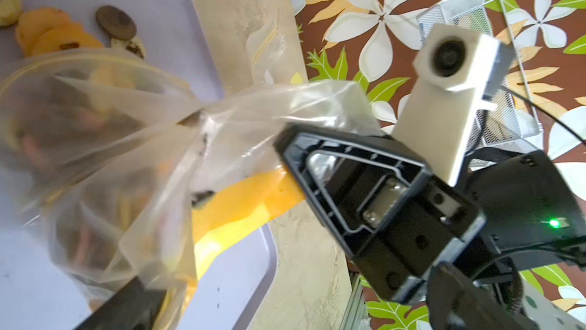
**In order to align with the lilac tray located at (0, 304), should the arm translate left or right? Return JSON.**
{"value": "left"}

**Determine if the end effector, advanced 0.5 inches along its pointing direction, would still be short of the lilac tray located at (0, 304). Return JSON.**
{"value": true}

